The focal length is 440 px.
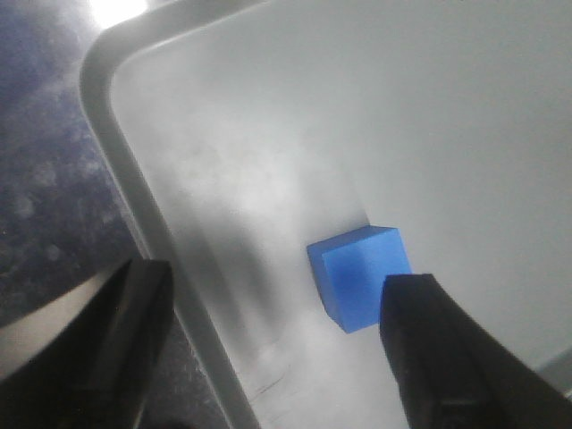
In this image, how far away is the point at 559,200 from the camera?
245 millimetres

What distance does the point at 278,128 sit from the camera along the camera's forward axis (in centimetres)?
22.0

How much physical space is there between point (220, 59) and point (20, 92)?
3.59 inches

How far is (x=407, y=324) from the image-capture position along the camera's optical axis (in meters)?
0.095

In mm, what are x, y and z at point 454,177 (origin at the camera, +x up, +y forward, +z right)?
(9, 235, 94)

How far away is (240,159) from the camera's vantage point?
216mm

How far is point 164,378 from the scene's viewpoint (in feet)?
0.670

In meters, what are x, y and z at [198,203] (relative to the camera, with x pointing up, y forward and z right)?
(-0.004, 0.211, -0.037)

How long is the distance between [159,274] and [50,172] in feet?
0.395

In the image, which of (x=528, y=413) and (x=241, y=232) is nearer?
(x=528, y=413)

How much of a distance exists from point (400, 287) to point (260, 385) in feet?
0.426

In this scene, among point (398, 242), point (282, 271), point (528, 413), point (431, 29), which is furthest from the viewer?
point (431, 29)

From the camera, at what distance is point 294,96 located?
222 mm

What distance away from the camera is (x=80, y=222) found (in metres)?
0.202

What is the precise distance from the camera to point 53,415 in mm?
72

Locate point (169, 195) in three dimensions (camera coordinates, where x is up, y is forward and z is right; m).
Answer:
(-0.001, 0.209, -0.051)

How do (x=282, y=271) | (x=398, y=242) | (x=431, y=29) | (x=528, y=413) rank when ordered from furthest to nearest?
(x=431, y=29)
(x=282, y=271)
(x=398, y=242)
(x=528, y=413)

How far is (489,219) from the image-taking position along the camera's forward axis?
237 millimetres

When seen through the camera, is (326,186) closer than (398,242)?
No

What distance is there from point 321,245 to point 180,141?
8.3cm

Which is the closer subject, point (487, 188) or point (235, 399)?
point (235, 399)

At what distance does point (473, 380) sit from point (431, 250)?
0.526ft

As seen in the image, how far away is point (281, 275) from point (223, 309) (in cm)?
3.2
